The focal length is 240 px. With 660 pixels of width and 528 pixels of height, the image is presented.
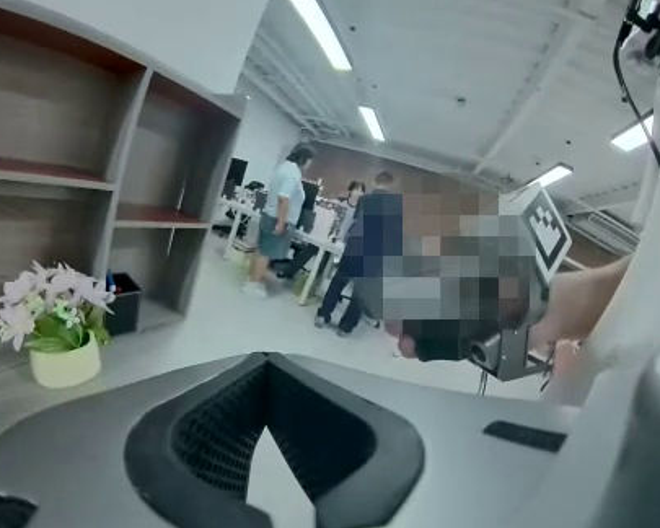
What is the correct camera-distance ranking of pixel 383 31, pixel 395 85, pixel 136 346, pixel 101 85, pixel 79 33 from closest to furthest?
pixel 79 33 < pixel 101 85 < pixel 136 346 < pixel 383 31 < pixel 395 85

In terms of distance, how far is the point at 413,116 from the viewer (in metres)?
3.493

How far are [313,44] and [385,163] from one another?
9.355ft

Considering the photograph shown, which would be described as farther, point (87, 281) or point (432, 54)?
point (432, 54)

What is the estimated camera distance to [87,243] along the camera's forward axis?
1.080 ft

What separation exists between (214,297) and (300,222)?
1217 mm

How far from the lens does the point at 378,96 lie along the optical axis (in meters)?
3.208

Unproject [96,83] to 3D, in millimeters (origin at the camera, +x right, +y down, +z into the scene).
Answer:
(-406, -328, 242)

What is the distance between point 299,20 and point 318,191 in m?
1.865

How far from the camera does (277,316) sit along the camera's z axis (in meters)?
2.354

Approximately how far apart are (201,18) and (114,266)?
668mm

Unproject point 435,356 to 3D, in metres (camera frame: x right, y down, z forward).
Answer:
(0.098, 0.084, 0.225)

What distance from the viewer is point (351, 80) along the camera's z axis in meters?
2.891

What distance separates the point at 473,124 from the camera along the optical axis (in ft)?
10.156

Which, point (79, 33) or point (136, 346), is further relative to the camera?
point (136, 346)

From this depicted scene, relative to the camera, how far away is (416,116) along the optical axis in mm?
3452

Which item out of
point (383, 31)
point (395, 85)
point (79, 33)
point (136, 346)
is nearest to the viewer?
point (79, 33)

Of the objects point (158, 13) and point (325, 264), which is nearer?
point (158, 13)

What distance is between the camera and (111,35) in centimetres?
21.6

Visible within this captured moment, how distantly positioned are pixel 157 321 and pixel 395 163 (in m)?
4.998

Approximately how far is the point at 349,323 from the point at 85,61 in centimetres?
253.4

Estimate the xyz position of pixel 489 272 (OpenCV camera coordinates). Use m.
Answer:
(0.118, 0.009, 0.177)

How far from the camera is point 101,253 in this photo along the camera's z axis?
0.315m
